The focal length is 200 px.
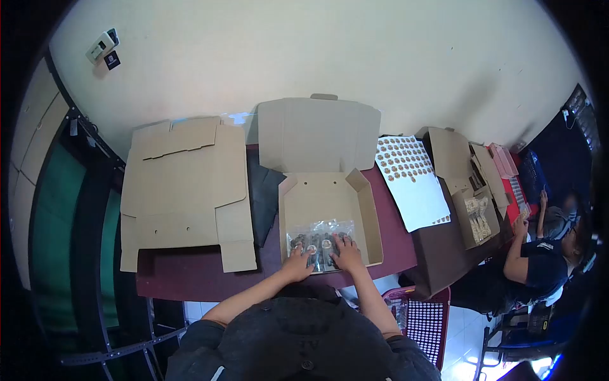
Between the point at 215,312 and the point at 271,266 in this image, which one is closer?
the point at 215,312

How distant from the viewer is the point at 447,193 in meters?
0.836

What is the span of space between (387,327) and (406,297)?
723 millimetres

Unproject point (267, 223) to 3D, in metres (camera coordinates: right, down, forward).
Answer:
(-0.144, 0.108, 0.689)

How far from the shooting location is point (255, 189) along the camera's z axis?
70.7cm

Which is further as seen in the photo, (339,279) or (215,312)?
(339,279)

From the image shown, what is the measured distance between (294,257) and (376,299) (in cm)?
26.7

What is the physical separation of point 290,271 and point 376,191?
1.658 ft

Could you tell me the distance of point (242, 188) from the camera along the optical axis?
0.542 meters

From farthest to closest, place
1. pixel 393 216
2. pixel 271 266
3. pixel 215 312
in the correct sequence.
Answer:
pixel 393 216 → pixel 271 266 → pixel 215 312

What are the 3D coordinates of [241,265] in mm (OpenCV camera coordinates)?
(-174, 189, 463)

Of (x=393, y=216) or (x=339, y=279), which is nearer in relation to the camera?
(x=339, y=279)

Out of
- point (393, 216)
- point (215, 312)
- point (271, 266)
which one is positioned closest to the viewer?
point (215, 312)

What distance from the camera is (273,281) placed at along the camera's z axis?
45.1 cm

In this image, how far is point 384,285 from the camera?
4.409ft

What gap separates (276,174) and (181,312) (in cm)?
119.1

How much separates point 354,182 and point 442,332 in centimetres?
85.6

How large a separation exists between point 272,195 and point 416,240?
618 millimetres

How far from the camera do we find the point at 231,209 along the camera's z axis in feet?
1.687

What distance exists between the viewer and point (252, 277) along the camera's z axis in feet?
1.880

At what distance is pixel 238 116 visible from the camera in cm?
67.8

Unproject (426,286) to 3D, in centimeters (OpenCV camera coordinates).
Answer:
(51.6, 40.4, 66.1)

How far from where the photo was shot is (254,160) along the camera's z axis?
721 millimetres
